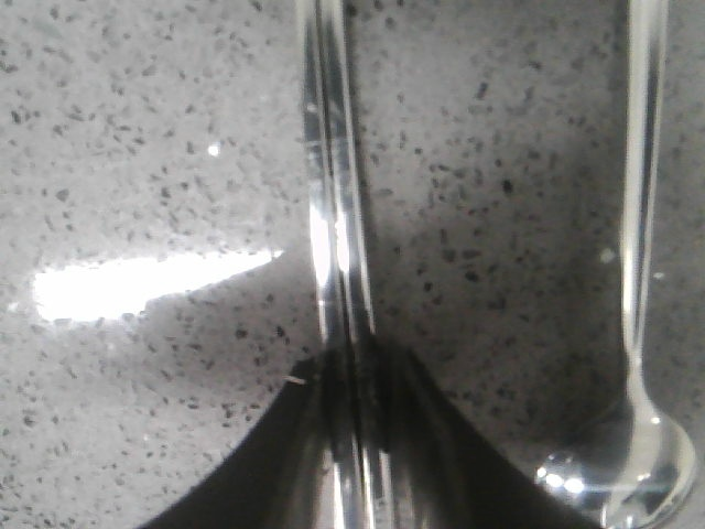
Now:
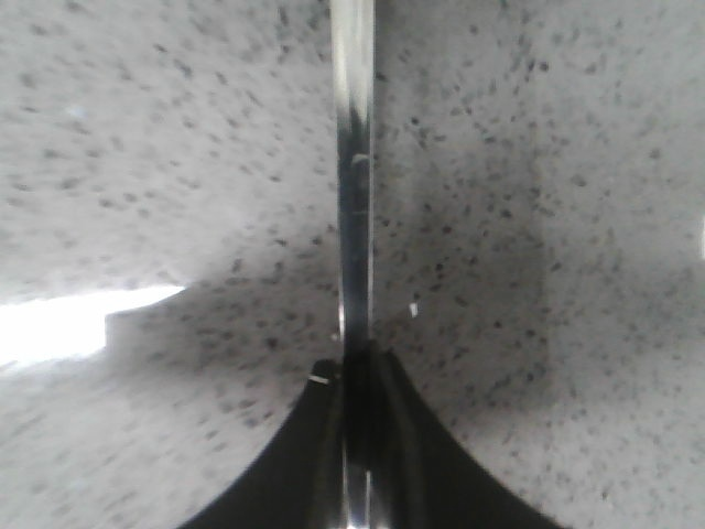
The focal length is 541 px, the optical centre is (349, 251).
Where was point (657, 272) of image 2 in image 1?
out of view
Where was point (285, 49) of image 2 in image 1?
out of view
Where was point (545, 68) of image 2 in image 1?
out of view
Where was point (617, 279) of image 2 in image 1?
out of view
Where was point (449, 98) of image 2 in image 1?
out of view
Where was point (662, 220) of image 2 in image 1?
out of view
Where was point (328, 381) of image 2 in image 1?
on the gripper
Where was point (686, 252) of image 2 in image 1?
out of view
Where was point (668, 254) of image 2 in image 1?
out of view
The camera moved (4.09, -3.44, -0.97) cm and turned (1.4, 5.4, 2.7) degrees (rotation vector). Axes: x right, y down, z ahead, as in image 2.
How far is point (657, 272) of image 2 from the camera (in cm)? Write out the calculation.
Same point in image 1: out of view, so can't triangulate
Estimated depth ≈ 13.4 cm
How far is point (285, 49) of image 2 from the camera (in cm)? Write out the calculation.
Same point in image 1: out of view, so can't triangulate
Estimated depth ≈ 11.6 cm
